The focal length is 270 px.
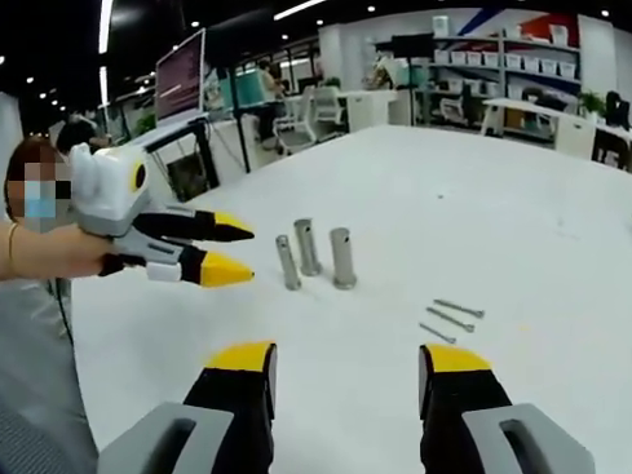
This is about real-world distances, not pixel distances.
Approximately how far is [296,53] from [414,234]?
21.543ft

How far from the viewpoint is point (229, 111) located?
1704mm

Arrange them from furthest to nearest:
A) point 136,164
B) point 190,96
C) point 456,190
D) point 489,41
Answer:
point 489,41 → point 190,96 → point 456,190 → point 136,164

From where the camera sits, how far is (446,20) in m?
3.595

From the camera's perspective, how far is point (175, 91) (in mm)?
651

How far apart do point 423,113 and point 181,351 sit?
471.8 cm

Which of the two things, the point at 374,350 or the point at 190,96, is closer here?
the point at 374,350

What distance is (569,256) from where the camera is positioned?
0.247 metres

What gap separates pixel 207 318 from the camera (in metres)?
0.274

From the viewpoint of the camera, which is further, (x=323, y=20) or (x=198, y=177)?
(x=323, y=20)

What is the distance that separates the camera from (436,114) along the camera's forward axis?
390.0 cm

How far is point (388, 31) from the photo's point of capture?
443.5 cm

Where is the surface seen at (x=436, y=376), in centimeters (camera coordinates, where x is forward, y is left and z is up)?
(7.9, -4.0, -4.8)

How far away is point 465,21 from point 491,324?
19.936 feet

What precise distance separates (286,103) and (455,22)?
3.877 metres

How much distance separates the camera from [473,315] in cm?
22.3

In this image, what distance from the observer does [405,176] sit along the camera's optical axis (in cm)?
54.0

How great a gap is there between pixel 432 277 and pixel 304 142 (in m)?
2.591

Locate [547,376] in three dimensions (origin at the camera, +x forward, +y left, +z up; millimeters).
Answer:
(143, -189, -121)

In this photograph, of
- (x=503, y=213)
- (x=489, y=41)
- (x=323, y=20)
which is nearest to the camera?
(x=503, y=213)

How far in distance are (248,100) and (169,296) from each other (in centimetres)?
173.5

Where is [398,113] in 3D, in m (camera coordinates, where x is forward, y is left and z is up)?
(3.587, -1.193, 1.813)

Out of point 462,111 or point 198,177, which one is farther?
point 462,111
